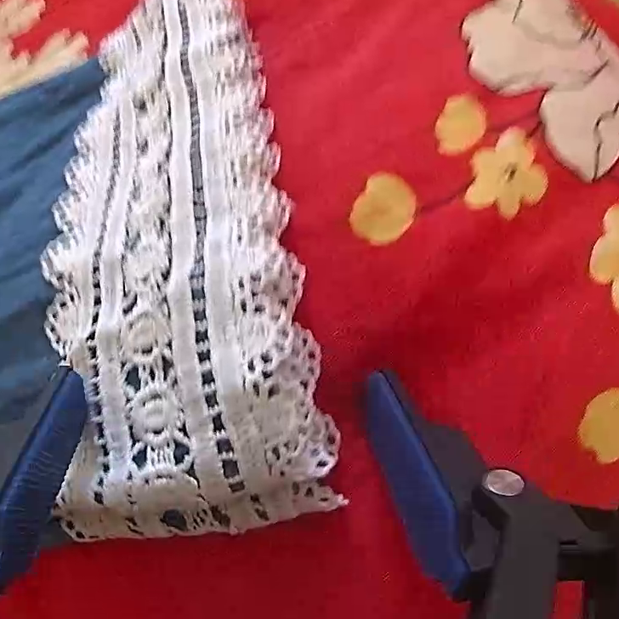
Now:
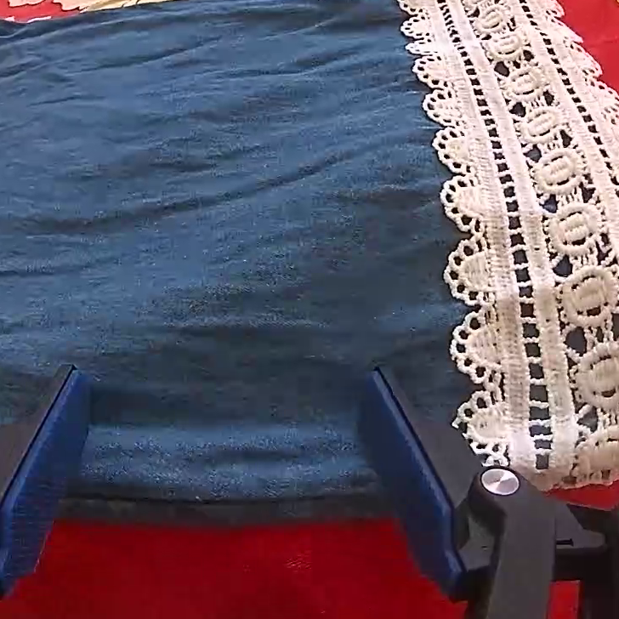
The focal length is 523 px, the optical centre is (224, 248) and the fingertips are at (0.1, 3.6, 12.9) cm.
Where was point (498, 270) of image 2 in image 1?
[82, 318]
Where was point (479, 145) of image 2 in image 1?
[96, 199]
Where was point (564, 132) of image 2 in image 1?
[160, 163]
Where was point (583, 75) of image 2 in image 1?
[216, 84]
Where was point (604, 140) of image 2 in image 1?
[204, 158]
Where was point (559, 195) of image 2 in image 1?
[142, 231]
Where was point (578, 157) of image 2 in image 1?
[163, 188]
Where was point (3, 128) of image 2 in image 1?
out of view
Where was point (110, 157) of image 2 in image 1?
out of view
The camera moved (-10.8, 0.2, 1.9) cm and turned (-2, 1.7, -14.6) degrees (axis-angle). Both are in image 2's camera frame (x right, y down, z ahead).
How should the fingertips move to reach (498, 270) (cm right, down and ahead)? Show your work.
Match in image 1: (82, 318)
Lens distortion: large, but it mostly cancels out here
With the camera's turn undone = (82, 318) rotated by (2, -1.7, 14.6) degrees = (55, 260)
Parallax in x = 55 - 498 = -443 px
Pixels from centre = 55 - 224 = -169 px
Depth = (focal length * move right - pixels from centre * move ahead) / parallax = (523 * (-10.8) - (-169) * 1.9) / (-443) = (-5648.4 - (-321.1)) / (-443) = -5327.3 / (-443) = 12.0 cm
Right of the camera: about 7.0 cm
Down from the camera: about 0.6 cm
Offset = (right, down, depth) - fingertips = (7.0, 0.6, 12.0) - (0.1, 3.6, 12.9) = (6.9, -3.0, -0.9) cm
Would closing now pinch that exact spot? no
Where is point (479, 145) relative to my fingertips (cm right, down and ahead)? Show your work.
Match in image 1: (96, 199)
Lens distortion: large, but it mostly cancels out here
With the camera's turn undone = (96, 199) rotated by (2, -1.7, 14.6) degrees = (98, 147)
Parallax in x = 98 - 479 = -381 px
Pixels from centre = 98 - 224 = -126 px
Depth = (focal length * move right - pixels from centre * move ahead) / parallax = (523 * (-10.8) - (-126) * 1.9) / (-381) = (-5648.4 - (-239.4)) / (-381) = -5409 / (-381) = 14.2 cm
Right of the camera: about 7.7 cm
Down from the camera: about -3.1 cm
Offset = (right, down, depth) - fingertips = (7.7, -3.1, 14.2) - (0.1, 3.6, 12.9) = (7.6, -6.7, 1.3) cm
Would closing now pinch that exact spot? no
